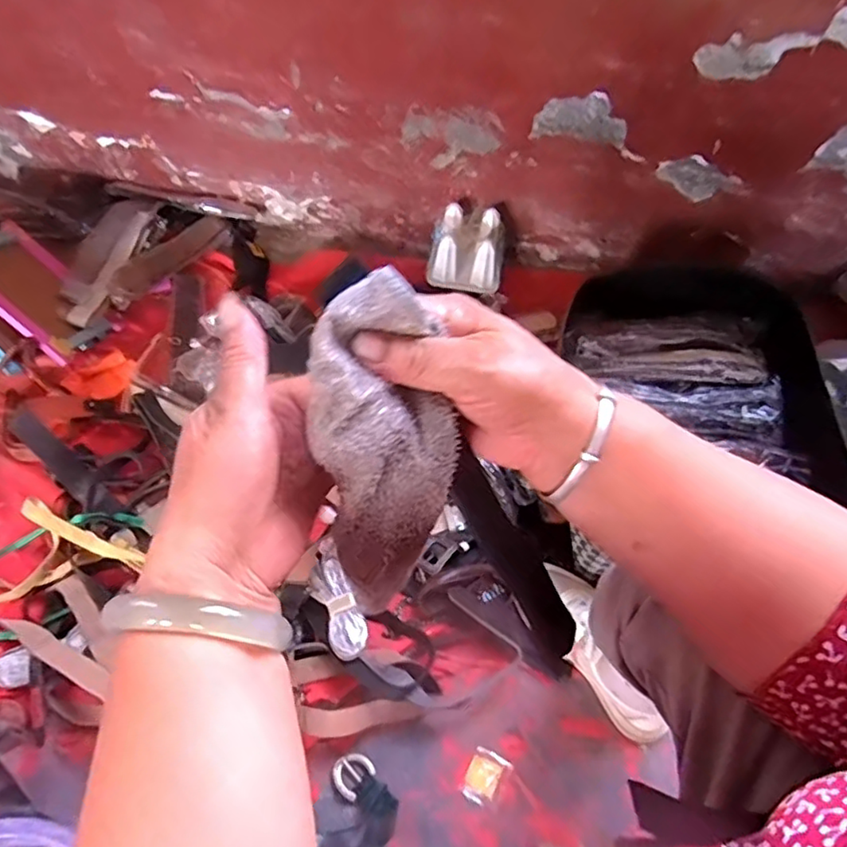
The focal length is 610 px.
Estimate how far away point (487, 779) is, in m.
0.709
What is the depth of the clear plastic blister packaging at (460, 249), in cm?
101.9
